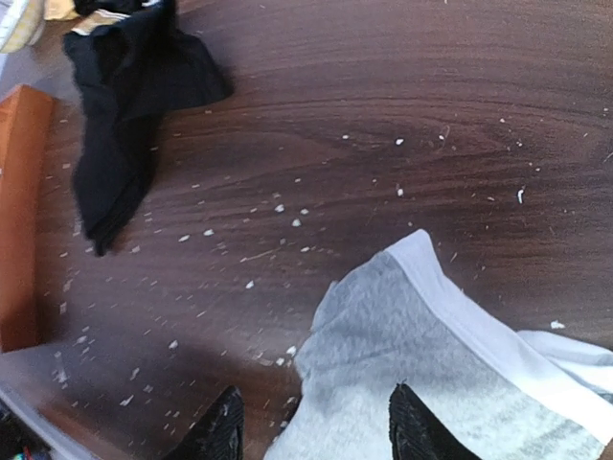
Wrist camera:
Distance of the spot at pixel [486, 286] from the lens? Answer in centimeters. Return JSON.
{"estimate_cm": 14.0}
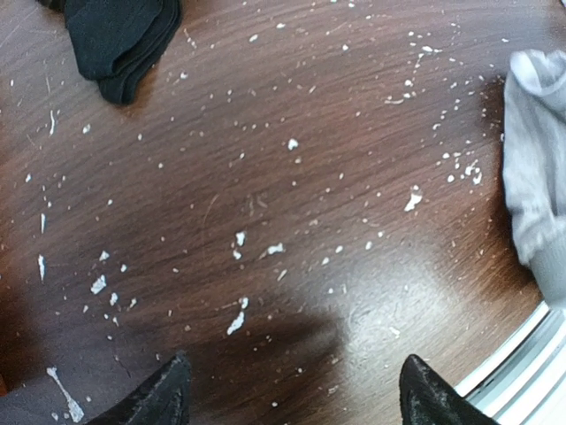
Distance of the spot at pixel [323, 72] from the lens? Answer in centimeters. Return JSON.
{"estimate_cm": 14.7}
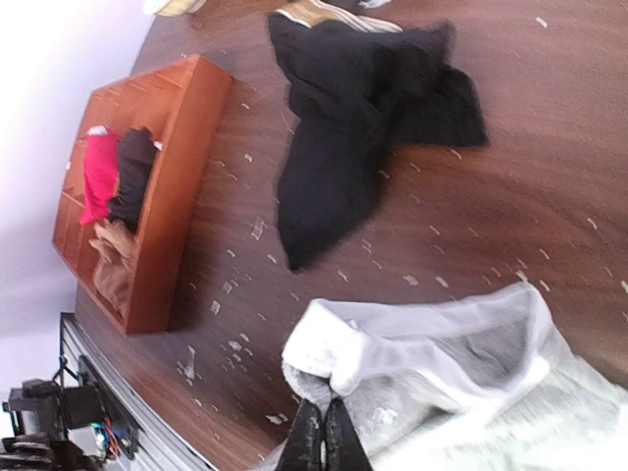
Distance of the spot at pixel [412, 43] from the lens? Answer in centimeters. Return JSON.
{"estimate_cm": 12.6}
